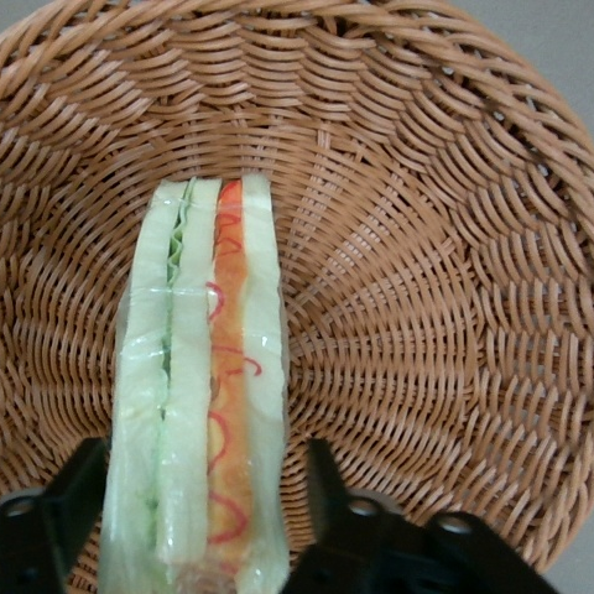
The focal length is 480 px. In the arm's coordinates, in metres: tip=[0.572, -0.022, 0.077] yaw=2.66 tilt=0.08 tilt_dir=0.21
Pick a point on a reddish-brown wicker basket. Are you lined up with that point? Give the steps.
Reddish-brown wicker basket: pixel (438, 249)
Where the gripper would land: (209, 457)
Gap right in the image ≈ 0.093 m
Gap up in the image ≈ 0.064 m
Image right, in the arm's axes = (cos(yaw), sin(yaw)) = (cos(2.66), sin(2.66)) = (-0.886, 0.463)
Image up, in the arm's axes = (-sin(yaw), cos(yaw)) = (-0.463, -0.886)
Move = gap right × image right + gap up × image up = 0.093 × (-0.886, 0.463) + 0.064 × (-0.463, -0.886) = (-0.112, -0.014) m
Target = tip + move = (0.572, -0.022) + (-0.112, -0.014) = (0.460, -0.036) m
Length of the move = √((-0.112)² + (-0.014)²) = 0.113 m
Lined up (within 0.02 m)? 0.113 ≥ 0.02, so no
